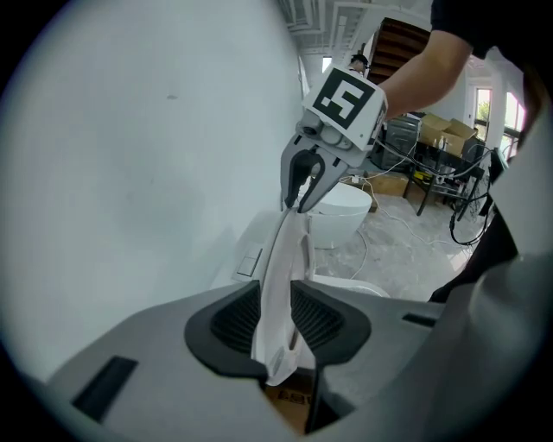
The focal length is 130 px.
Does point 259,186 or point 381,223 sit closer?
point 259,186

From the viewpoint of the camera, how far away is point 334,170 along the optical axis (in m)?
0.163

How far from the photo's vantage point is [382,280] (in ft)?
2.460

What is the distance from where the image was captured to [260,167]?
602 mm

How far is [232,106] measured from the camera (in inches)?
13.46

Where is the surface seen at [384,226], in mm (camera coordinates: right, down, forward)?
(1157, 83, 1154)

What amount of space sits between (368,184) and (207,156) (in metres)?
1.914

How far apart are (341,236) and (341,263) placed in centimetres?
21.4

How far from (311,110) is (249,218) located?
1.498 feet

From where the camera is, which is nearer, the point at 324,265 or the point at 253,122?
the point at 253,122

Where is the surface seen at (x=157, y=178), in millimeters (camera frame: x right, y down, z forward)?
(-216, -74, 184)

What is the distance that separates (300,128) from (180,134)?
0.806 ft

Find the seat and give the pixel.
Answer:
[278, 284]

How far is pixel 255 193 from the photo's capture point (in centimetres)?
57.4

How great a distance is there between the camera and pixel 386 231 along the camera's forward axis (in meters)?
1.094

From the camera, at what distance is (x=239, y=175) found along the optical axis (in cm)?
44.6

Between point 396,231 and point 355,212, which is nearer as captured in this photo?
point 355,212

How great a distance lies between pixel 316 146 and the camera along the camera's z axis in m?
0.173
